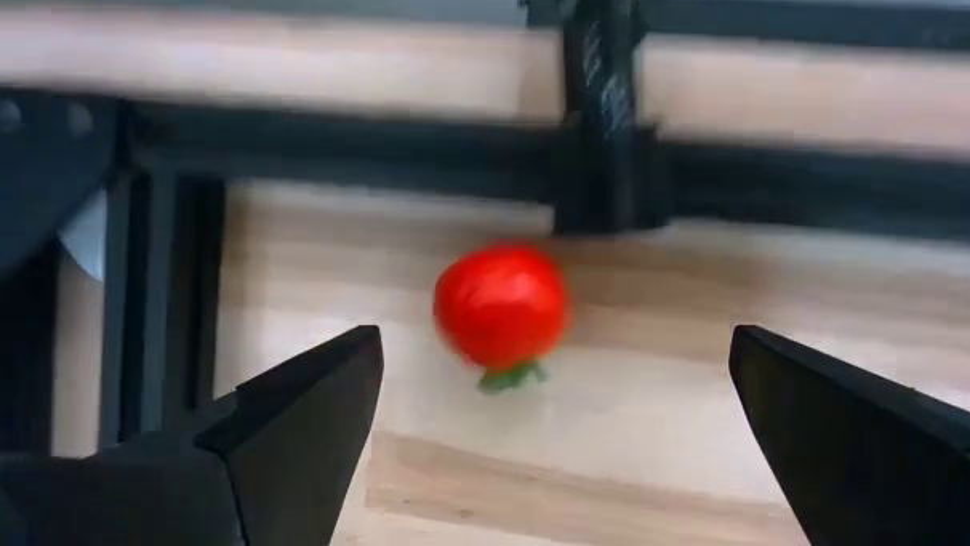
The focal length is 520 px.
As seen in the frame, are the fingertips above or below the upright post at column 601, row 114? The fingertips appear below the upright post at column 601, row 114 in the frame.
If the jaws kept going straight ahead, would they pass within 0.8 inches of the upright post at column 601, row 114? No
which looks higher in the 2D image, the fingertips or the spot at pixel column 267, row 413 The fingertips are higher in the 2D image.
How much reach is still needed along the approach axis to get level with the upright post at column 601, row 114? Roughly 0.017 meters ahead of the tips.
